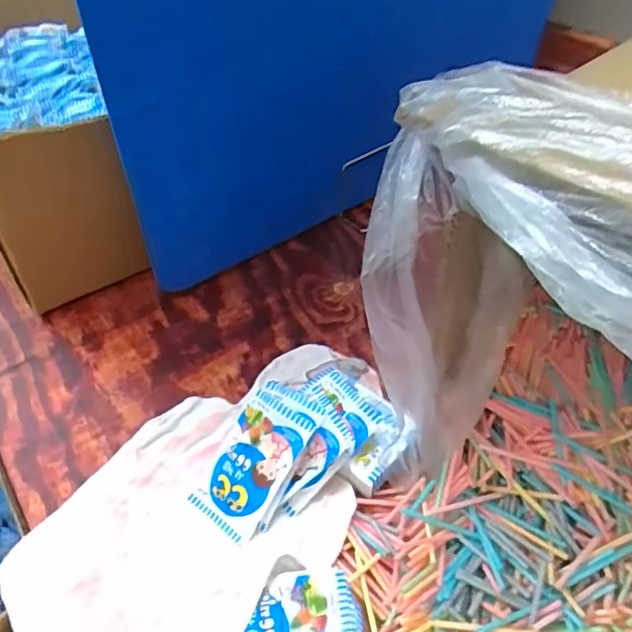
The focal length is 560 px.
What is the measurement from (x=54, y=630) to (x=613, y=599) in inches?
14.43

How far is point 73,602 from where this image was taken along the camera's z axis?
15.56 inches

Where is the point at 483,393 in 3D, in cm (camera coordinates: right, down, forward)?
(11.5, 5.3, 38.5)

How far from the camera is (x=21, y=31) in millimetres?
710

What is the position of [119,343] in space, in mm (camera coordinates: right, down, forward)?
(-198, 28, 565)

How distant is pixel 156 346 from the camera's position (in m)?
0.56

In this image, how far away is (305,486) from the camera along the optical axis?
0.43 metres

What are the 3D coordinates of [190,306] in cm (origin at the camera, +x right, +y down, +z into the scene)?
(-13.5, -1.0, 60.4)

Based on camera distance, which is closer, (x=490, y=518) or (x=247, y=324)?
(x=490, y=518)

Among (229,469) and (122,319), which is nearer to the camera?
(229,469)

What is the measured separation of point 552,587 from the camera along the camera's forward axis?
35.3cm

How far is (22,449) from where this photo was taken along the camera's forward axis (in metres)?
0.49

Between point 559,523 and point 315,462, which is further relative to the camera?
point 315,462

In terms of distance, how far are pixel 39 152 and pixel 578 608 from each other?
0.53 m

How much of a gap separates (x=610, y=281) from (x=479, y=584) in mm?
264

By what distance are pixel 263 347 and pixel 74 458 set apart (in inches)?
7.68

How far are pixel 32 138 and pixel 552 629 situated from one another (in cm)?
52.6

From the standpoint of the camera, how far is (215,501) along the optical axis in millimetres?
439

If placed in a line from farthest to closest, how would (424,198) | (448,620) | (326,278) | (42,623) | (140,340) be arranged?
1. (326,278)
2. (140,340)
3. (42,623)
4. (448,620)
5. (424,198)

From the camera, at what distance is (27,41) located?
70.2 cm

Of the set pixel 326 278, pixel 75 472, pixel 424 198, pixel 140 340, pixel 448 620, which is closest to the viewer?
pixel 424 198

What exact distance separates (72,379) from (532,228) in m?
0.47

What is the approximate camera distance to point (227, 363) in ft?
1.80
